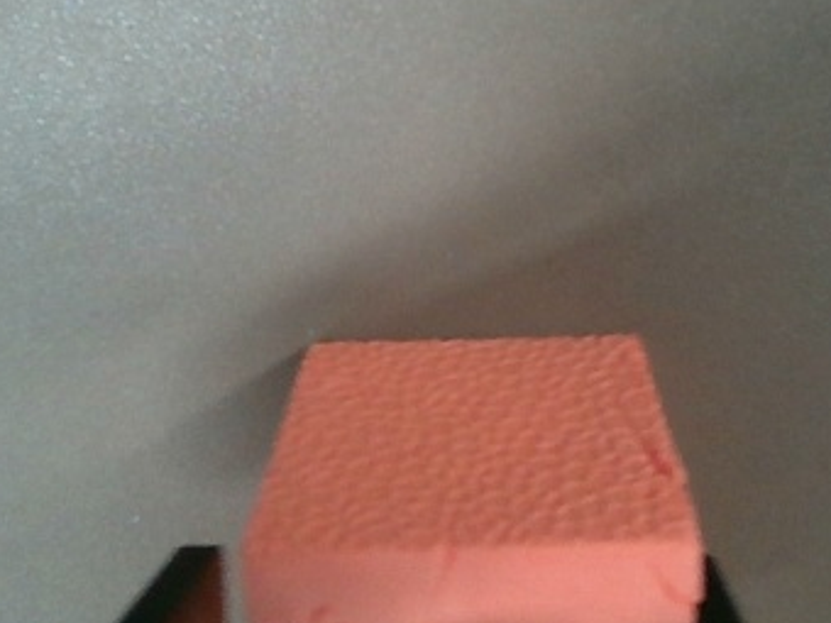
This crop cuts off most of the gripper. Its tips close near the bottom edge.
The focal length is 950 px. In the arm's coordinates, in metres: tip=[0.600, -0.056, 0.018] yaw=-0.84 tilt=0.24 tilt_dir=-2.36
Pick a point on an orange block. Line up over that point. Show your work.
Orange block: pixel (475, 546)
Spot straight below the gripper: (444, 617)
Error right in the picture ≈ 0.007 m
Error up in the picture ≈ 0.039 m
Picture right, in the arm's axes = (cos(yaw), sin(yaw)) = (cos(-0.84), sin(-0.84)) = (0.667, -0.745)
Picture up, in the arm's axes = (-sin(yaw), cos(yaw)) = (0.745, 0.667)
Move = error right × picture right + error up × picture up = 0.007 × (0.667, -0.745) + 0.039 × (0.745, 0.667) = (0.034, 0.021) m
Target = tip + move = (0.600, -0.056) + (0.034, 0.021) = (0.634, -0.035) m
Length of the move = √(0.034² + 0.021²) = 0.040 m
Lined up before moving (within 0.02 m)? 0.040 ≥ 0.02, so no
